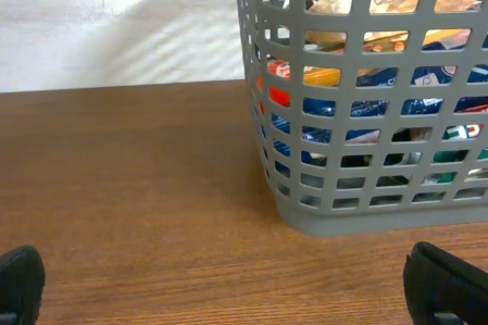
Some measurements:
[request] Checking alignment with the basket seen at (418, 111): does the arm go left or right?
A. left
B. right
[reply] B
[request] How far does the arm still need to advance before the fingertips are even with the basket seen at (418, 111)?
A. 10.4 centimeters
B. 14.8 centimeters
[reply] B
